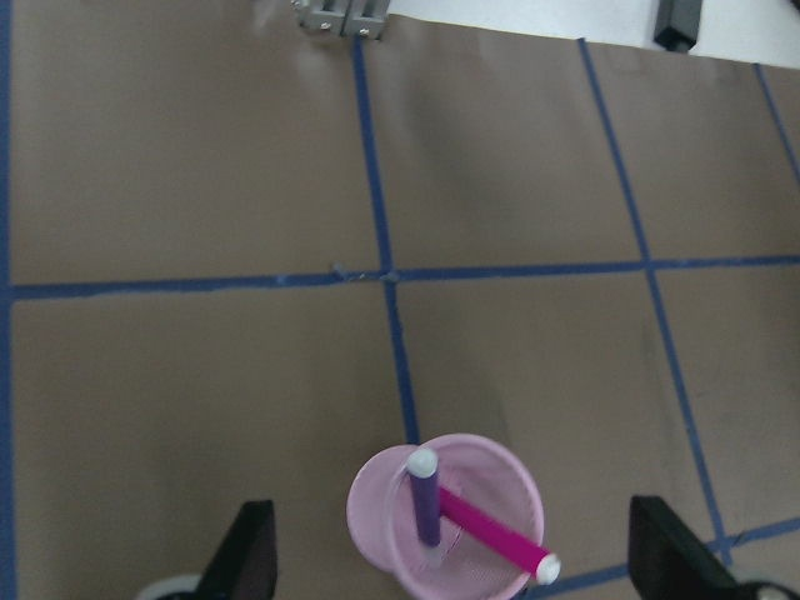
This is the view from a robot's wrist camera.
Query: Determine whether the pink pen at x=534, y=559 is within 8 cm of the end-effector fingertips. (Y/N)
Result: N
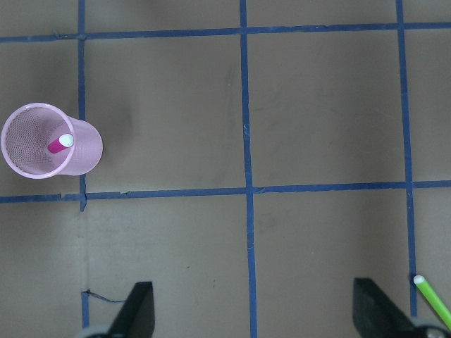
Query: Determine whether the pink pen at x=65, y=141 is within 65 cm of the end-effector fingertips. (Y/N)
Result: Y
